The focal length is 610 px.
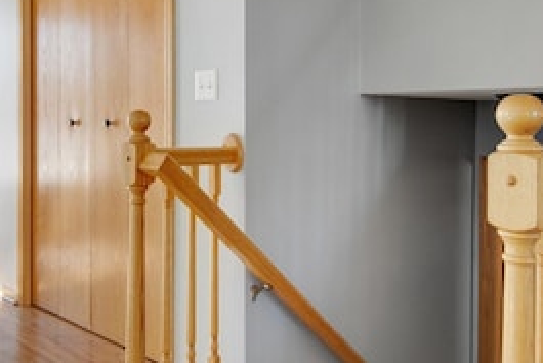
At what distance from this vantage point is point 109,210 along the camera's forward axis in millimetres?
2761

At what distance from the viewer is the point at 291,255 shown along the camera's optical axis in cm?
241

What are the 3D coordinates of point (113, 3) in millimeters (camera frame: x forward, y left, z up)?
(2656, 728, 818)

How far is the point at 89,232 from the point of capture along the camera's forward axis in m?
2.89

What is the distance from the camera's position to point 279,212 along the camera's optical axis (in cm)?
234

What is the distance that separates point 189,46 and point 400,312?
1659 mm

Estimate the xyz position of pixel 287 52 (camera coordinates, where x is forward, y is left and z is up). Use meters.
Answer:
(2.30, -0.05, 0.49)

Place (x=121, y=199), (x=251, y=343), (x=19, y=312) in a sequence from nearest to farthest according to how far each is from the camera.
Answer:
(x=251, y=343) < (x=121, y=199) < (x=19, y=312)

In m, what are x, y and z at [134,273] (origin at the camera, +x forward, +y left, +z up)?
(1.84, 0.42, -0.27)

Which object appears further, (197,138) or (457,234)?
(457,234)

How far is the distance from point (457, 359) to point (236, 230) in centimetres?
216

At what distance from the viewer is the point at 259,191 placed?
2.24m

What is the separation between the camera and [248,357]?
2239 millimetres

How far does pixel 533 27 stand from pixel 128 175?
156 cm

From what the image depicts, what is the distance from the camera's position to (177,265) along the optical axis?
242 cm

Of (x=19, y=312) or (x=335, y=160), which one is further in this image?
(x=19, y=312)

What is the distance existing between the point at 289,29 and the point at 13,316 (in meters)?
2.08

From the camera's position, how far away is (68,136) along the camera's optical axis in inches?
117

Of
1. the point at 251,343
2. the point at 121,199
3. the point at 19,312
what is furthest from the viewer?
the point at 19,312

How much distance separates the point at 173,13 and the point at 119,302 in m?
1.32

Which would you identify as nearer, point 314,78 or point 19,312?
point 314,78

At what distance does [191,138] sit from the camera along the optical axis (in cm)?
234

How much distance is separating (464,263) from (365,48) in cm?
151
